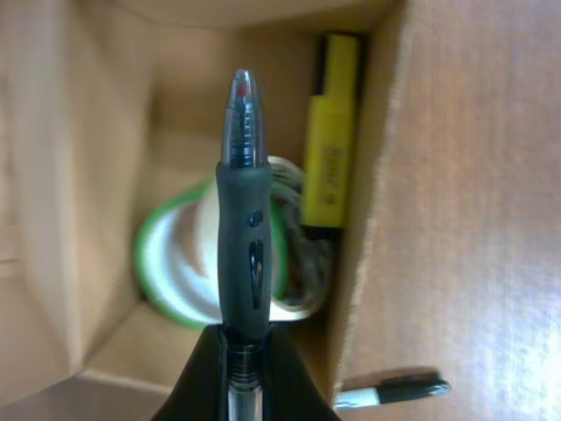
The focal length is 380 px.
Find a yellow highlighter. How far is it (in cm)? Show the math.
Location: (334, 95)
Endpoints: (321, 235), (339, 34)
Size in the image = √((339 - 321)² + (235 - 34)²) = 202 px
Physical size ≈ 11.2 cm
Distance = focal length · physical size / size in the image = 380 · 11.2 / 202 = 21.1 cm
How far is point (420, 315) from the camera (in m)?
0.27
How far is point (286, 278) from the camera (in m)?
0.23
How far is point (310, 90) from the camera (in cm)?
23.1
